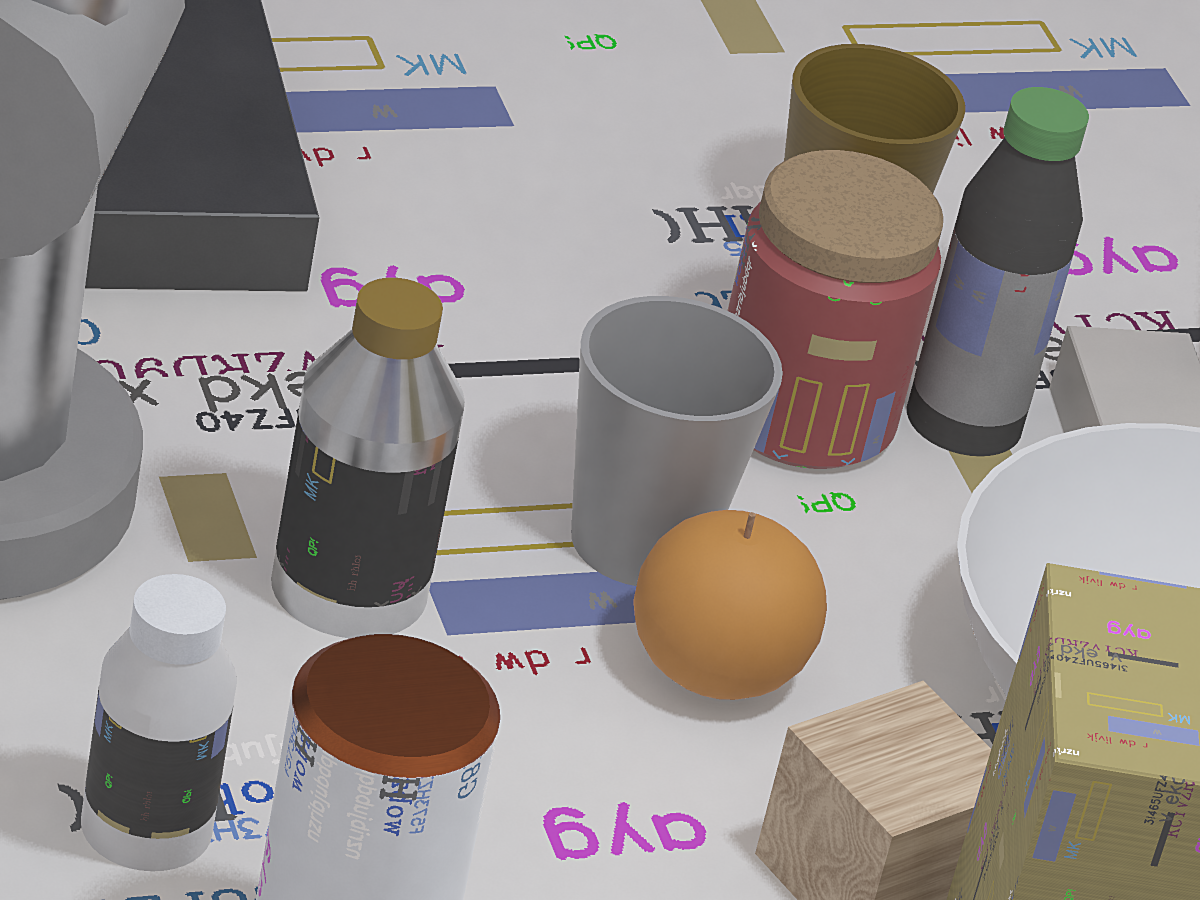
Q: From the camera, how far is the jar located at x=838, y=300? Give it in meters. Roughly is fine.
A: 1.7 m
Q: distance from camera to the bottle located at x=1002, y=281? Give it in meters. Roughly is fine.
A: 1.7 m
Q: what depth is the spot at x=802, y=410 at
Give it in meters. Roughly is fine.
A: 1.7 m
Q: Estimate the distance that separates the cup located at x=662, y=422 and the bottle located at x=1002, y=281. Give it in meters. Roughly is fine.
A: 0.2 m
